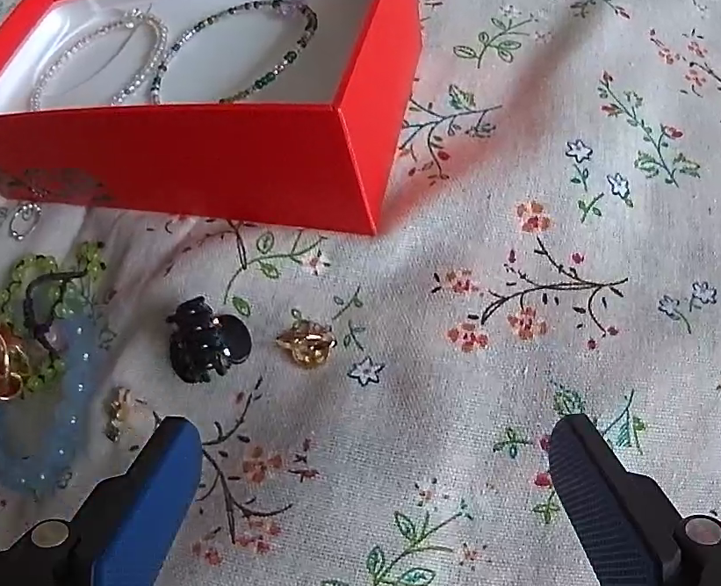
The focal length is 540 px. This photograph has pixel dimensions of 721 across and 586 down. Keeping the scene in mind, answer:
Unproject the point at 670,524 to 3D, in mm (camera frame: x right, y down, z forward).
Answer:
(49, 38, 71)

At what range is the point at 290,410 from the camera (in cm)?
14.9

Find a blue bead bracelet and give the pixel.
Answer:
(54,440)

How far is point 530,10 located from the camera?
208 millimetres

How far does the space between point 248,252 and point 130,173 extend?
48 mm

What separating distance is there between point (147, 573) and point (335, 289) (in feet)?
0.337

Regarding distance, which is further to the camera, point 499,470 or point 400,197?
point 400,197

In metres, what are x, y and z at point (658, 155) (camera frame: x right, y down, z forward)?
(0.108, -0.049, 0.171)

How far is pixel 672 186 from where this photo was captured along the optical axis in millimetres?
165

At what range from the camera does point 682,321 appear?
0.478 ft

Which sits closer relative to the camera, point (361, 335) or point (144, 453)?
point (144, 453)

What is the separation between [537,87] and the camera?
0.608 feet

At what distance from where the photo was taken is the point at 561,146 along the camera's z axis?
16.9 cm

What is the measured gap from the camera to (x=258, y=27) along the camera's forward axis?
0.547 feet

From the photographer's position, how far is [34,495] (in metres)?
0.146

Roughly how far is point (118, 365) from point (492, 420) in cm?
11.5

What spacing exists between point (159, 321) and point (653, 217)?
6.51 inches

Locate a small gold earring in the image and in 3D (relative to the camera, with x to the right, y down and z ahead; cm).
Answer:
(122, 411), at (-7.3, 3.7, 15.3)

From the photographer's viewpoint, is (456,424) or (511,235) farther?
(511,235)
